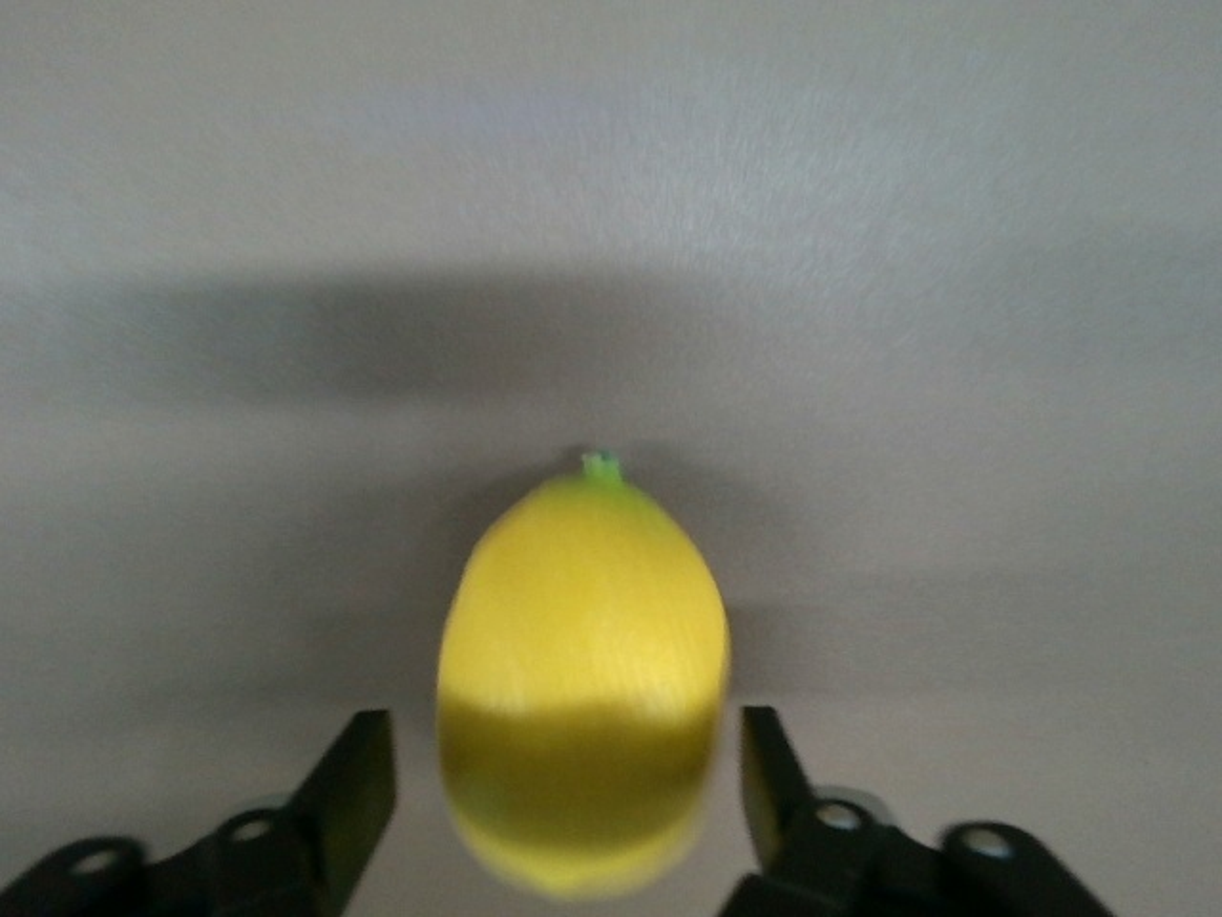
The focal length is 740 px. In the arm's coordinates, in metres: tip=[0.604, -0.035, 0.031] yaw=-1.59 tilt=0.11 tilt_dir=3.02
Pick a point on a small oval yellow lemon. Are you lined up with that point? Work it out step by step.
Small oval yellow lemon: at (583, 677)
Spot straight below the gripper: (566, 730)
Gap right in the picture ≈ 0.006 m
Gap up in the picture ≈ 0.023 m
Picture right, in the arm's axes = (cos(yaw), sin(yaw)) = (cos(-1.59), sin(-1.59)) = (-0.019, -1.000)
Picture up, in the arm's axes = (-sin(yaw), cos(yaw)) = (1.000, -0.019)
Move = gap right × picture right + gap up × picture up = 0.006 × (-0.019, -1.000) + 0.023 × (1.000, -0.019) = (0.023, -0.006) m
Target = tip + move = (0.604, -0.035) + (0.023, -0.006) = (0.627, -0.041) m
Distance to move = √(0.023² + (-0.006)²) = 0.024 m
Lined up (within 0.02 m)? 0.024 ≥ 0.02, so no
